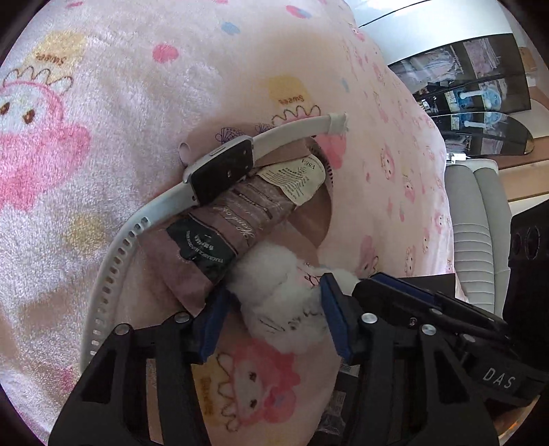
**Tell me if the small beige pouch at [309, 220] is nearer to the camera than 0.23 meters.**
yes

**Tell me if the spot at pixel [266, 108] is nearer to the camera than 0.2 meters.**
yes

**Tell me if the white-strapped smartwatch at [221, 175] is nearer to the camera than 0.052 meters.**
no

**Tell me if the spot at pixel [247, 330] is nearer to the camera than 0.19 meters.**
yes

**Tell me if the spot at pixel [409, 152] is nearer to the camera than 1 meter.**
yes

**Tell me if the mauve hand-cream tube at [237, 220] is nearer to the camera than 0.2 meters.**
yes

